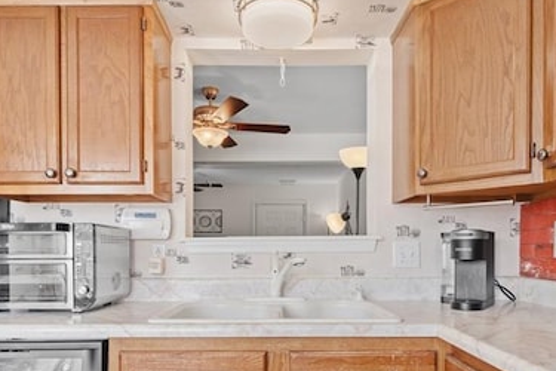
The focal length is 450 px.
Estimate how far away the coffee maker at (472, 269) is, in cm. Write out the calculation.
Edges: (471, 228), (473, 310)
Actual span: about 31.0 cm
Span in pixels = sqrt((473 - 471)^2 + (310 - 228)^2) = 82 px
Distance = focal length * actual span / span in pixels = 450 * 31.0 / 82 = 170.1 cm
